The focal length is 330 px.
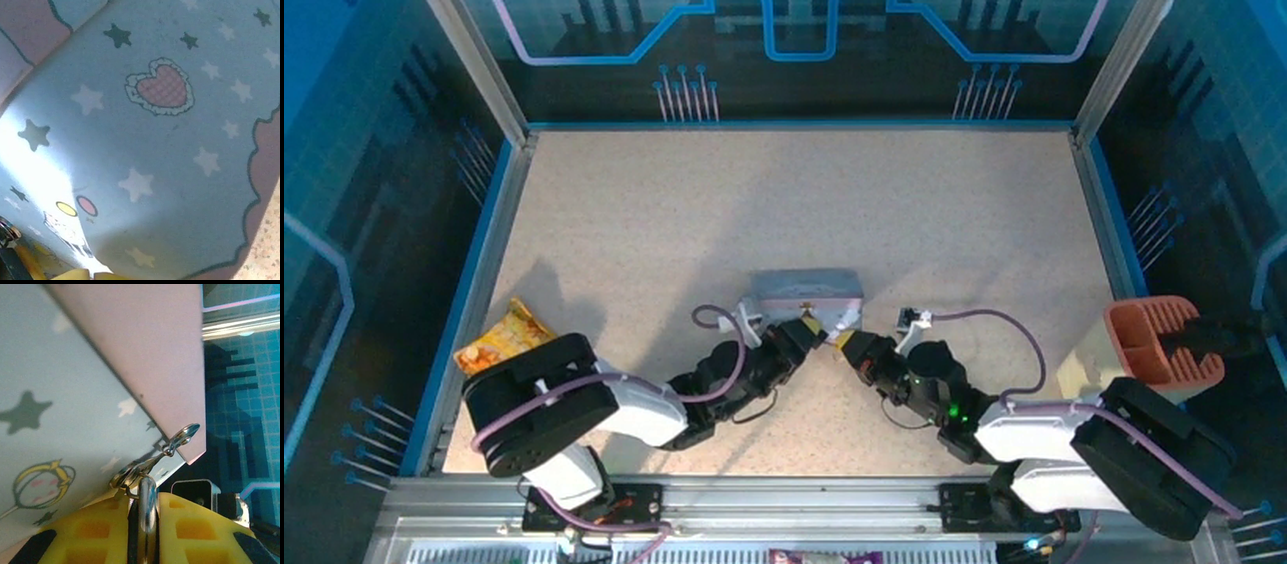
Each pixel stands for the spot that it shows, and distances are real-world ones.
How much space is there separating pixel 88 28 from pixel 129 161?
1.39 inches

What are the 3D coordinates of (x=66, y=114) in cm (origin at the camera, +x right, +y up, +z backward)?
(-1.7, 0.6, -7.5)

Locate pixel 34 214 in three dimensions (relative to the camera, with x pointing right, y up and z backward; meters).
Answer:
(-0.031, -0.022, -0.093)

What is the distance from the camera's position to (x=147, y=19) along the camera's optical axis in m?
0.09

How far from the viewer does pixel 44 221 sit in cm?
9.3

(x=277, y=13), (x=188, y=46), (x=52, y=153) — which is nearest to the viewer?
(x=52, y=153)

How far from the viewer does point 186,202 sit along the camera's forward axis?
0.08 meters

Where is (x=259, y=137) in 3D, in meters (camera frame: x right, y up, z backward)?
(0.032, 0.000, -0.096)

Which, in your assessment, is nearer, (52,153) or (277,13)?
(52,153)

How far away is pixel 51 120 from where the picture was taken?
0.07 metres

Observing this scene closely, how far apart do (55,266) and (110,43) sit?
3.23 inches

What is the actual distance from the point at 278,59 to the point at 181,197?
0.195 ft

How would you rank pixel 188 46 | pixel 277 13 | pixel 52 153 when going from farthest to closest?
pixel 277 13 → pixel 188 46 → pixel 52 153

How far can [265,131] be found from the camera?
0.10 meters

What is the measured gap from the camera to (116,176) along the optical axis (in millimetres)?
77

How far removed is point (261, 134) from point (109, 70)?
46mm

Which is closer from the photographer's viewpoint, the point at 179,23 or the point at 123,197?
the point at 123,197

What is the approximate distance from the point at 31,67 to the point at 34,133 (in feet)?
0.05

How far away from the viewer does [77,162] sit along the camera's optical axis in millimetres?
76

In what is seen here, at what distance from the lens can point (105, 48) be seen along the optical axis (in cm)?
8.5

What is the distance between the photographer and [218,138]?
0.09m

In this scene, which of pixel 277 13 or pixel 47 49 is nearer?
pixel 47 49
